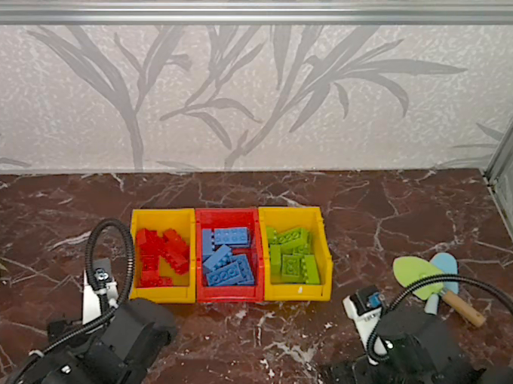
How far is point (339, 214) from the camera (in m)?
1.162
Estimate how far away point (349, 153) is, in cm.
124.1
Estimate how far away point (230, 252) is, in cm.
105.8
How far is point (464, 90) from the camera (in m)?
1.120
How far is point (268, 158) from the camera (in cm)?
124.5
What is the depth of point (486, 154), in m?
1.241
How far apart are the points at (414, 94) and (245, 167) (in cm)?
38.5
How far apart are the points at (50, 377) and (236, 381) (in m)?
0.440
